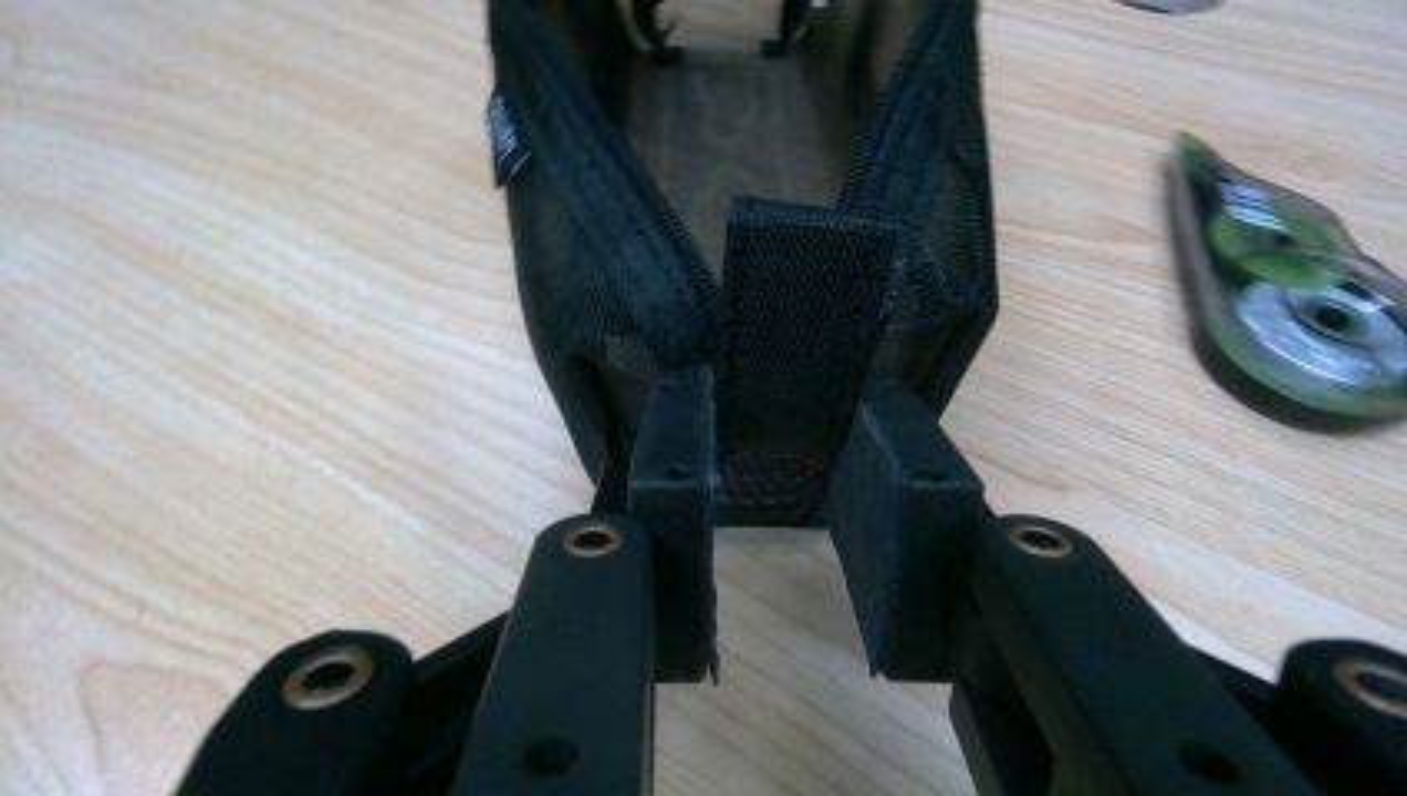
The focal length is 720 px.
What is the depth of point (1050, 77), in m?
0.25
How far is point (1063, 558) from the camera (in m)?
0.07
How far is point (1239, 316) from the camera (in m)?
0.17
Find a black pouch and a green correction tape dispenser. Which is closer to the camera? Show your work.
Black pouch: at (817, 286), depth ~ 8.3 cm
Green correction tape dispenser: at (1295, 300), depth ~ 16.7 cm
Depths: 8.3 < 16.7
Answer: black pouch
